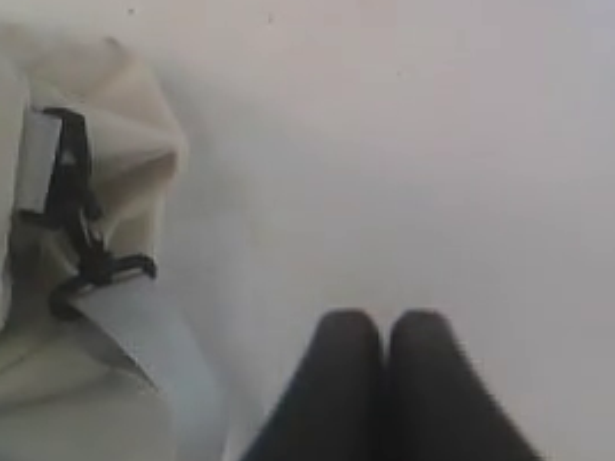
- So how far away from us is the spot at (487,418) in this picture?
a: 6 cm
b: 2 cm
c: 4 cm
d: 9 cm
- d
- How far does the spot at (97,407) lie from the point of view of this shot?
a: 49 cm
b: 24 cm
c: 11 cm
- a
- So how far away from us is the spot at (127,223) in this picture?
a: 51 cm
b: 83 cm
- a
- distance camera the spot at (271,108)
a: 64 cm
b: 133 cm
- a
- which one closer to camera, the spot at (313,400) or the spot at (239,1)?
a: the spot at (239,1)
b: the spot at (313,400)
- b
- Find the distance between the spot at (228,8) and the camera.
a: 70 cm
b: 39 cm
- a
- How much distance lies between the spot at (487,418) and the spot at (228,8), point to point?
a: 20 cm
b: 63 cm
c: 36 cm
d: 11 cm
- b
